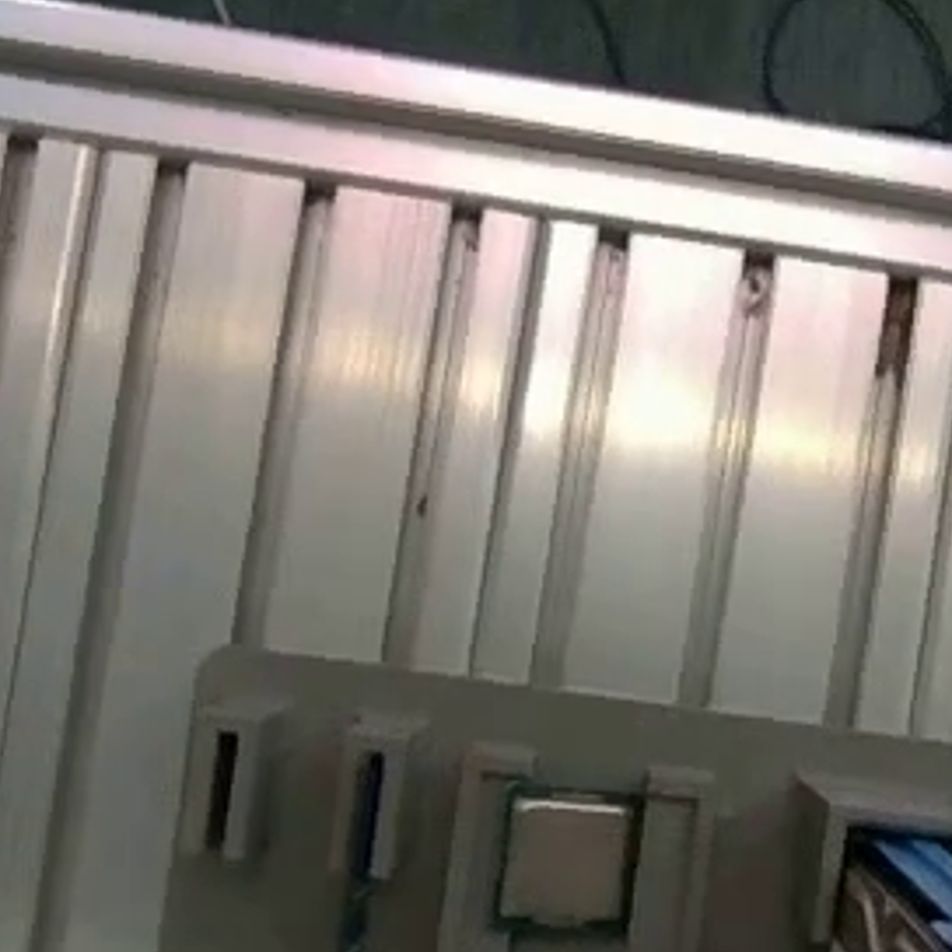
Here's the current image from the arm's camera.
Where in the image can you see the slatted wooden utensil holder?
not in frame
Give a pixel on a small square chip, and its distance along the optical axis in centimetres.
(x=565, y=859), 35.2 cm
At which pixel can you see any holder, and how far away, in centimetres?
(x=596, y=761), 36.0 cm
